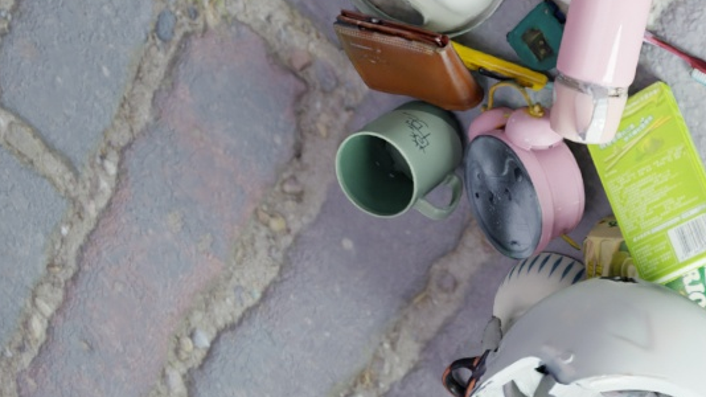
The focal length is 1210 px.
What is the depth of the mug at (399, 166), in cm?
111.9
